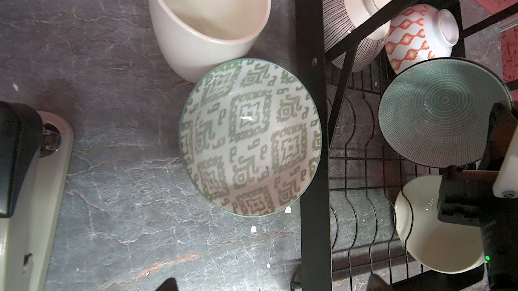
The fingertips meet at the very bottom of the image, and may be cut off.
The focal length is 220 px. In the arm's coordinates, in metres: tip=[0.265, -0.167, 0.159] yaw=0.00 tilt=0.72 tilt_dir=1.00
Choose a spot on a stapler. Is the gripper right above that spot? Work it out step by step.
Stapler: pixel (15, 141)
Spot straight below the gripper: (206, 231)
Gap right in the picture ≈ -0.123 m
Gap up in the picture ≈ 0.067 m
Picture right, in the arm's axes = (cos(yaw), sin(yaw)) = (cos(0.00), sin(0.00)) = (1.000, 0.000)
Picture up, in the arm's axes = (-sin(yaw), cos(yaw)) = (0.000, 1.000)
Move = gap right × picture right + gap up × picture up = -0.123 × (1.000, 0.000) + 0.067 × (0.000, 1.000) = (-0.123, 0.067) m
Target = tip + move = (0.265, -0.167) + (-0.123, 0.067) = (0.142, -0.100) m
Length of the move = √((-0.123)² + 0.067²) = 0.140 m
Lined up (within 0.02 m)? 0.140 ≥ 0.02, so no
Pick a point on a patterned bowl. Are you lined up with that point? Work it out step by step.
Patterned bowl: pixel (249, 121)
Spot straight below the gripper: (206, 231)
Gap right in the picture ≈ 0.033 m
Gap up in the picture ≈ 0.103 m
Picture right, in the arm's axes = (cos(yaw), sin(yaw)) = (cos(0.00), sin(0.00)) = (1.000, 0.000)
Picture up, in the arm's axes = (-sin(yaw), cos(yaw)) = (0.000, 1.000)
Move = gap right × picture right + gap up × picture up = 0.033 × (1.000, 0.000) + 0.103 × (0.000, 1.000) = (0.033, 0.103) m
Target = tip + move = (0.265, -0.167) + (0.033, 0.103) = (0.298, -0.064) m
Length of the move = √(0.033² + 0.103²) = 0.108 m
Lined up (within 0.02 m)? 0.108 ≥ 0.02, so no
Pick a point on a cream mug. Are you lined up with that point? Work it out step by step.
Cream mug: pixel (209, 1)
Spot straight below the gripper: (206, 231)
Gap right in the picture ≈ -0.011 m
Gap up in the picture ≈ 0.200 m
Picture right, in the arm's axes = (cos(yaw), sin(yaw)) = (cos(0.00), sin(0.00)) = (1.000, 0.000)
Picture up, in the arm's axes = (-sin(yaw), cos(yaw)) = (0.000, 1.000)
Move = gap right × picture right + gap up × picture up = -0.011 × (1.000, 0.000) + 0.200 × (0.000, 1.000) = (-0.011, 0.200) m
Target = tip + move = (0.265, -0.167) + (-0.011, 0.200) = (0.254, 0.033) m
Length of the move = √((-0.011)² + 0.200²) = 0.200 m
Lined up (within 0.02 m)? 0.200 ≥ 0.02, so no
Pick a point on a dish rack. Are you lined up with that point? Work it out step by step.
Dish rack: pixel (351, 243)
Spot straight below the gripper: (206, 231)
Gap right in the picture ≈ 0.196 m
Gap up in the picture ≈ -0.030 m
Picture right, in the arm's axes = (cos(yaw), sin(yaw)) = (cos(0.00), sin(0.00)) = (1.000, 0.000)
Picture up, in the arm's axes = (-sin(yaw), cos(yaw)) = (0.000, 1.000)
Move = gap right × picture right + gap up × picture up = 0.196 × (1.000, 0.000) + (-0.030) × (0.000, 1.000) = (0.196, -0.030) m
Target = tip + move = (0.265, -0.167) + (0.196, -0.030) = (0.461, -0.197) m
Length of the move = √(0.196² + (-0.030)²) = 0.198 m
Lined up (within 0.02 m)? 0.198 ≥ 0.02, so no
